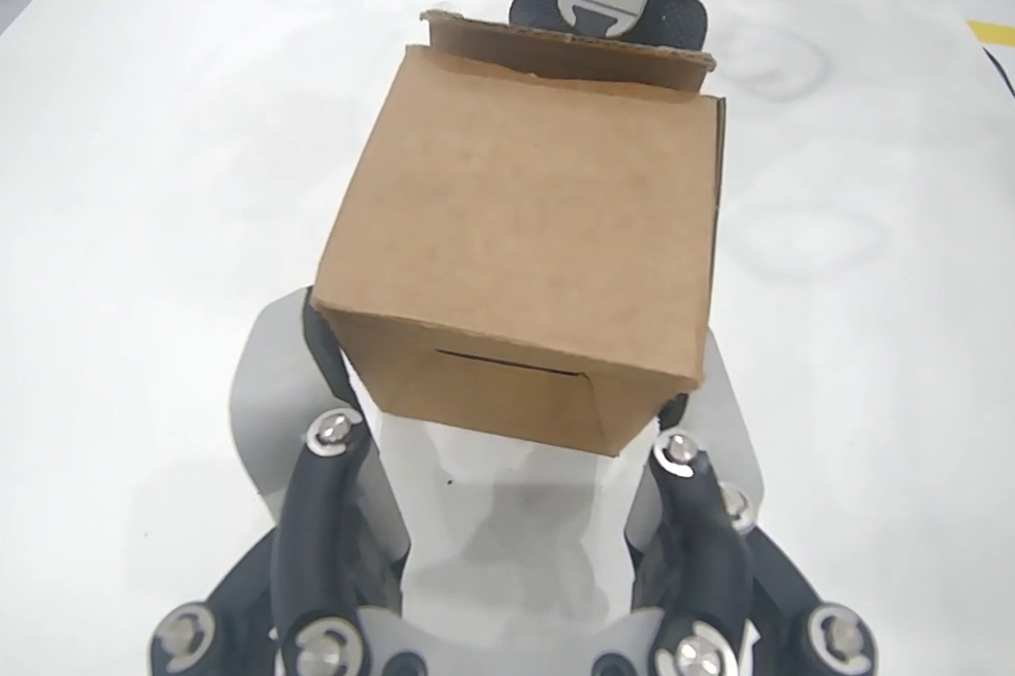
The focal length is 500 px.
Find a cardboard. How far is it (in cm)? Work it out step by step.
Location: (516, 266)
Endpoints: (342, 204), (712, 264)
Span in the image = sqrt((712 - 342)**2 + (264 - 204)**2) = 375 px
Real span ~ 7.7 cm
Distance = focal length * real span / span in the image = 500 * 7.7 / 375 = 10.3 cm
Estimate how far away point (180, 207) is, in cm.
20.9
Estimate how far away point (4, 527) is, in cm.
14.7
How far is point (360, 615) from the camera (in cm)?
6.3
